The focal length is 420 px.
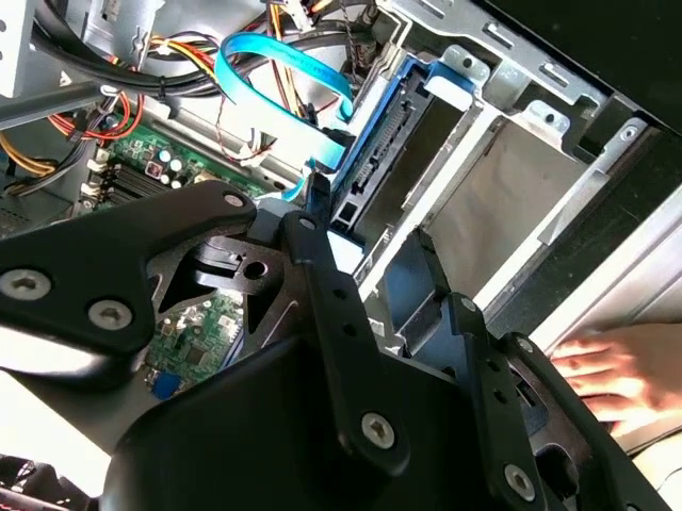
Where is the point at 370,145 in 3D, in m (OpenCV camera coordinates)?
(0.012, -0.042, 0.165)

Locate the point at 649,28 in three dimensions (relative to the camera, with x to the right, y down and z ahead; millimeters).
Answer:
(90, -65, 121)

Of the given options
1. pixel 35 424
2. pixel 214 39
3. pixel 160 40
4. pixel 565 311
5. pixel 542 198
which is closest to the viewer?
pixel 35 424

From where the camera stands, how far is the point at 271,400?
0.228ft

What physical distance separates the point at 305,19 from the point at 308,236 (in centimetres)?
6.9

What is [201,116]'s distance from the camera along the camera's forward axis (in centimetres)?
30.6

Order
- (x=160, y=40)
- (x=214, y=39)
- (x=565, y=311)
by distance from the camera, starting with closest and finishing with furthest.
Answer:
1. (x=160, y=40)
2. (x=214, y=39)
3. (x=565, y=311)

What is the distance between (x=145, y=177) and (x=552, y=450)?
306 millimetres

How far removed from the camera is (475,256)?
0.244 metres

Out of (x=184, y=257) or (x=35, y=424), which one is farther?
(x=184, y=257)

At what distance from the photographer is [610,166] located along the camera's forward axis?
0.146 meters

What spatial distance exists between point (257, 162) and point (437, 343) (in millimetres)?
234

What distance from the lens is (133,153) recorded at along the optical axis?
12.18 inches

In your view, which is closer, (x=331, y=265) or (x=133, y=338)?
(x=133, y=338)

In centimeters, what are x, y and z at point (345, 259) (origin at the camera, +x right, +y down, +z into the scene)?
(0.3, 0.2, 17.9)

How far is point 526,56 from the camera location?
0.428 feet

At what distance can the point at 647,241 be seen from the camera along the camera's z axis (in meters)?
0.341

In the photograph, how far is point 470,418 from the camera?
0.080 m

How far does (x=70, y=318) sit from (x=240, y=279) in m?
0.052

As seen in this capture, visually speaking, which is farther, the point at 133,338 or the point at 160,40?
the point at 160,40

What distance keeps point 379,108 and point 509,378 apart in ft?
0.356

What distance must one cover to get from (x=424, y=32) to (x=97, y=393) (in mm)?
143

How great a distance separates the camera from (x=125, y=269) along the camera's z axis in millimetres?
73
